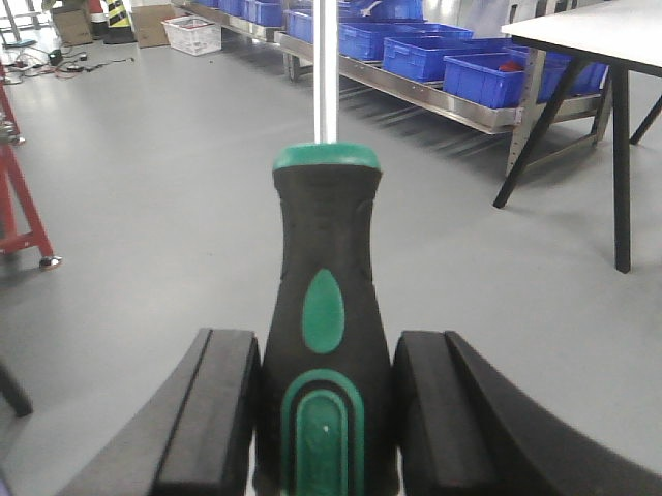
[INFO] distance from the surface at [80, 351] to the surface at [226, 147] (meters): 1.49
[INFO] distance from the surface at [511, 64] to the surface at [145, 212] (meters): 1.86
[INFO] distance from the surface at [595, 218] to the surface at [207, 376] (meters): 2.29
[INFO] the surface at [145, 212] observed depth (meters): 2.24
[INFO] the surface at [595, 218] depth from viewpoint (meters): 2.09
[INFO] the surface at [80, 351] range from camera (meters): 1.57
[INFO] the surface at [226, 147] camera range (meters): 2.80
